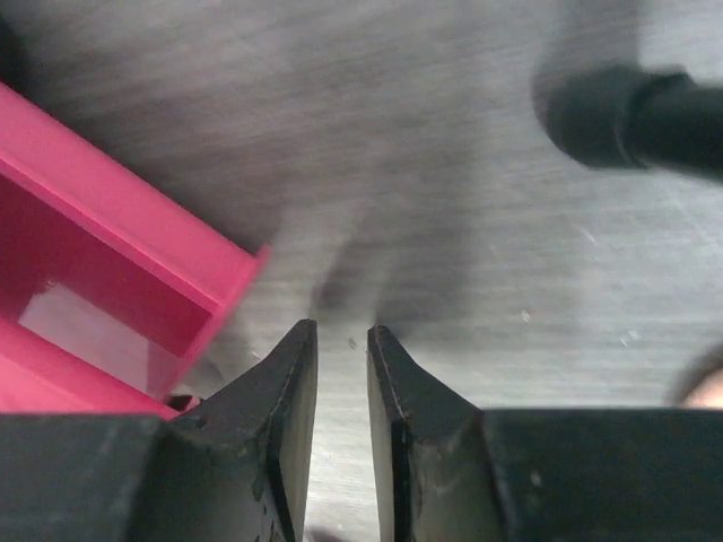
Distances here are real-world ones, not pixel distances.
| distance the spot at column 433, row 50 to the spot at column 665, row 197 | 6 centimeters |
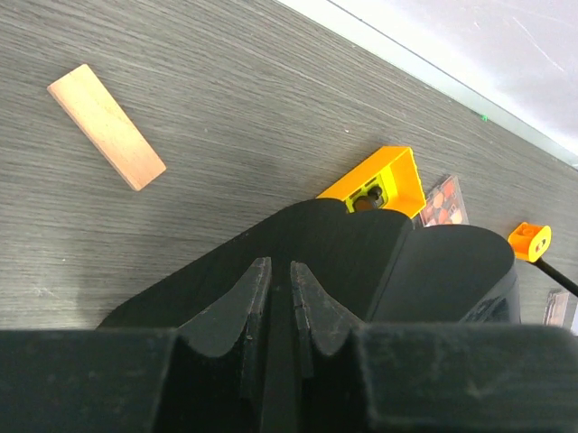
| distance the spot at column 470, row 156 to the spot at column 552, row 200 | 26 centimeters |
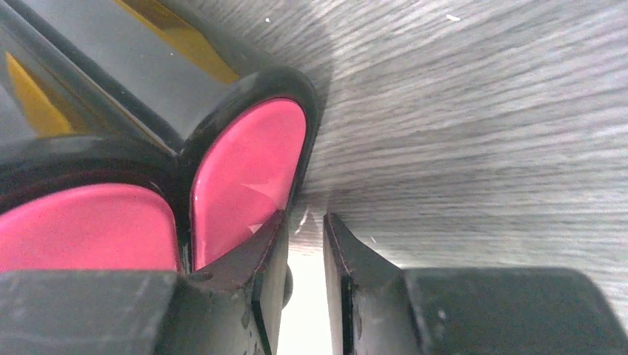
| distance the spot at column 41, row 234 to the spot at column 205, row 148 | 4 centimeters |
